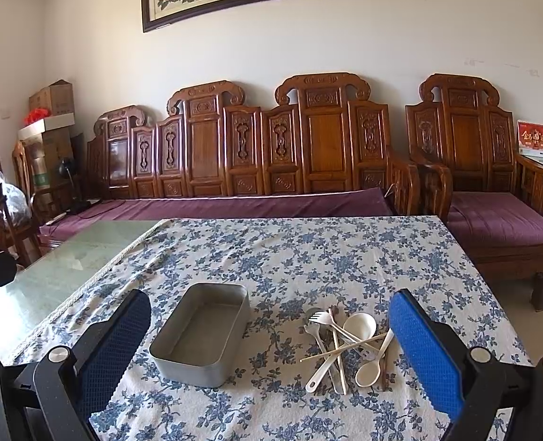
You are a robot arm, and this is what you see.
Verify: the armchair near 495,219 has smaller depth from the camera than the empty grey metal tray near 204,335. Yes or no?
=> no
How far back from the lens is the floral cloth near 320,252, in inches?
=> About 29.3 in from the camera.
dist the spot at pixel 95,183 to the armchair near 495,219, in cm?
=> Around 249.5 cm.
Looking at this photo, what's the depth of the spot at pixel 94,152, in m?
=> Roughly 1.902 m from the viewpoint.
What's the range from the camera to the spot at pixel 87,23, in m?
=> About 1.597 m.
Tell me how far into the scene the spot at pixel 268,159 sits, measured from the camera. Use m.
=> 1.605 m, roughly.
